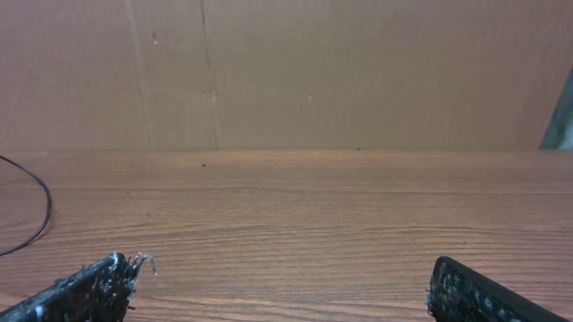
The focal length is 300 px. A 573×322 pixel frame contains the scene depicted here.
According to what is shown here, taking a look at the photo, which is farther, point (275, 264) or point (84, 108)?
point (84, 108)

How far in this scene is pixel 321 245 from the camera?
0.371 m

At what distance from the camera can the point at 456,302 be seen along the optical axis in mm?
83

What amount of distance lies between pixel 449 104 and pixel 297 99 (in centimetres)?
29.6

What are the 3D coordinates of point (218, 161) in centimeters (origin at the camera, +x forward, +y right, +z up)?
(59.9, -13.4, 0.0)

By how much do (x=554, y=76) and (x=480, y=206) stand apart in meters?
0.330

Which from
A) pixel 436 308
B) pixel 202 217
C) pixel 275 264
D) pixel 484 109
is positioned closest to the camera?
pixel 436 308

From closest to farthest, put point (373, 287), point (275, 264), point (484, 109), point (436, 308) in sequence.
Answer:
point (436, 308)
point (373, 287)
point (275, 264)
point (484, 109)

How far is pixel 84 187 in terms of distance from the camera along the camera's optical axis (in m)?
0.517

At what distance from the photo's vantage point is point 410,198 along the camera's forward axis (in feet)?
1.513

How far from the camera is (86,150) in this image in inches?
26.07

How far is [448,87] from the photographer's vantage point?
1.878 ft

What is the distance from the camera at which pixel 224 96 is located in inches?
23.78

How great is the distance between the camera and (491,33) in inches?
20.87

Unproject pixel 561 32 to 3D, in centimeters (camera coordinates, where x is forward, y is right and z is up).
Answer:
(52.3, 48.1, 22.4)

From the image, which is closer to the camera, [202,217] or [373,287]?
[373,287]

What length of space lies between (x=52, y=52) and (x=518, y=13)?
86.4 centimetres

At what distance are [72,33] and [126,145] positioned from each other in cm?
23.4

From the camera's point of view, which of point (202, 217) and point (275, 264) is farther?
point (202, 217)

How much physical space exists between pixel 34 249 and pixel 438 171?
0.619m

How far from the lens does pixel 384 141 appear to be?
623mm

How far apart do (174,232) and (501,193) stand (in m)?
0.491

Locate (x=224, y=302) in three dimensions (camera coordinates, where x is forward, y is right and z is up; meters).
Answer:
(0.301, -0.062, -0.141)
